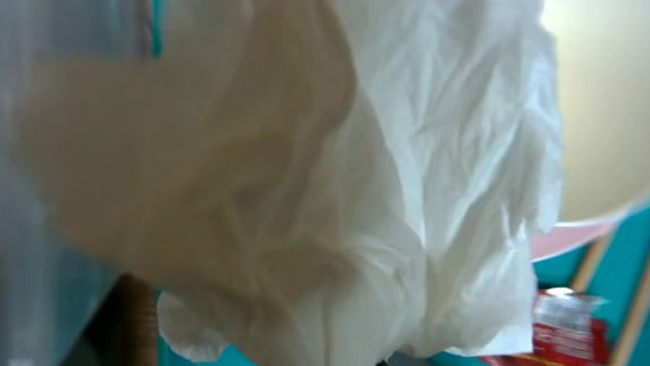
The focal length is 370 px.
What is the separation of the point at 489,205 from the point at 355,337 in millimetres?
40

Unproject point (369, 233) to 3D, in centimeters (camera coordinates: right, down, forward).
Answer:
(0.9, 1.0, 7.2)

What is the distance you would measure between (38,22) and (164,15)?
53 mm

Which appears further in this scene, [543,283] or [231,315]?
[543,283]

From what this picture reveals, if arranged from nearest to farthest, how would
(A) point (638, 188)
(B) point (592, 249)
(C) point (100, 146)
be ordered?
(A) point (638, 188) → (C) point (100, 146) → (B) point (592, 249)

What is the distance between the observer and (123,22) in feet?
0.51

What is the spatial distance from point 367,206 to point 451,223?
0.02m

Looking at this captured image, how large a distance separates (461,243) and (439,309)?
1.5 centimetres

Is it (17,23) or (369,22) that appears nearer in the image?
(369,22)

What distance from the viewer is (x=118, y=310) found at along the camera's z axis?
0.20 m

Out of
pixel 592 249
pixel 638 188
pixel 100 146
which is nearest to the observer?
pixel 638 188

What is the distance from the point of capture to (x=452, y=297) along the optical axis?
78 millimetres

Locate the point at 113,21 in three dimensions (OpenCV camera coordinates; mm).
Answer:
(-90, -69, 156)

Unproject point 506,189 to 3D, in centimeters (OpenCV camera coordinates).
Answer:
(3.9, 0.1, 7.9)

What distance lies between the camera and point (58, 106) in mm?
150

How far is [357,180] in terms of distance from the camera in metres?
0.07

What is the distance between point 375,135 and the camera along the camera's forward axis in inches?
2.93

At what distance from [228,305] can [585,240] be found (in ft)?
0.62

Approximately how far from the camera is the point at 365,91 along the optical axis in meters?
0.07

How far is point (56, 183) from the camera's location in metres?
0.15

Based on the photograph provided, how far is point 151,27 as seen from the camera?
0.16 metres

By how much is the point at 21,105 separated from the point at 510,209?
0.19m
